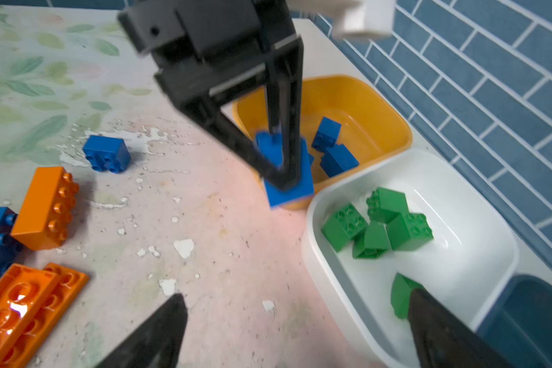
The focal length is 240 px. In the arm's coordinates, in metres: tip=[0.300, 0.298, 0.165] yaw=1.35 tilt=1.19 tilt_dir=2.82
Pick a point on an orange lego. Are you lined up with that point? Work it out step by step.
Orange lego: pixel (39, 230)
Spot straight below the gripper: (249, 348)
Offset right in the image ≈ -0.182 m
Offset up in the image ≈ 0.068 m
Image right, in the arm's axes = (cos(yaw), sin(yaw)) = (cos(1.35), sin(1.35)) = (0.219, 0.976)
Image up, in the arm's axes = (-sin(yaw), cos(yaw)) = (-0.976, 0.219)
Move = offset right × image right + offset up × image up = -0.182 × (0.219, 0.976) + 0.068 × (-0.976, 0.219) = (-0.106, -0.163) m
New position = tip + move = (0.300, 0.298) + (-0.106, -0.163) = (0.194, 0.135) m
Distance to move = √((-0.106)² + (-0.163)²) = 0.194 m
Lined up (within 0.02 m)? 0.194 ≥ 0.02, so no
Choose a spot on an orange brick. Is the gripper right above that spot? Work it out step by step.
Orange brick: pixel (74, 279)
Spot straight below the gripper: (249, 348)
Offset right in the image ≈ -0.150 m
Offset up in the image ≈ 0.040 m
Image right, in the arm's axes = (cos(yaw), sin(yaw)) = (cos(1.35), sin(1.35)) = (0.219, 0.976)
Image up, in the arm's axes = (-sin(yaw), cos(yaw)) = (-0.976, 0.219)
Move = offset right × image right + offset up × image up = -0.150 × (0.219, 0.976) + 0.040 × (-0.976, 0.219) = (-0.072, -0.138) m
New position = tip + move = (0.300, 0.298) + (-0.072, -0.138) = (0.228, 0.160) m
Distance to move = √((-0.072)² + (-0.138)²) = 0.156 m
Lined up (within 0.02 m)? 0.156 ≥ 0.02, so no
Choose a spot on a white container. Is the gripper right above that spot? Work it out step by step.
White container: pixel (464, 265)
Spot straight below the gripper: (249, 348)
Offset right in the image ≈ 0.272 m
Offset up in the image ≈ 0.087 m
Image right, in the arm's axes = (cos(yaw), sin(yaw)) = (cos(1.35), sin(1.35)) = (0.219, 0.976)
Image up, in the arm's axes = (-sin(yaw), cos(yaw)) = (-0.976, 0.219)
Move = offset right × image right + offset up × image up = 0.272 × (0.219, 0.976) + 0.087 × (-0.976, 0.219) = (-0.025, 0.285) m
New position = tip + move = (0.300, 0.298) + (-0.025, 0.285) = (0.275, 0.583) m
Distance to move = √((-0.025)² + 0.285²) = 0.286 m
Lined up (within 0.02 m)? 0.286 ≥ 0.02, so no
